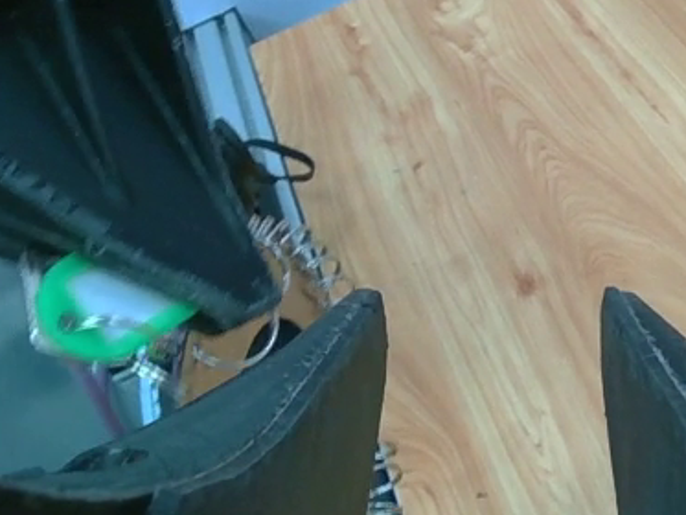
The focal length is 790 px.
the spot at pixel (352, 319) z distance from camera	5 inches.
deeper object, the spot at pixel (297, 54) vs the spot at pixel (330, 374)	The spot at pixel (297, 54).
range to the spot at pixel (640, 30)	22 inches.
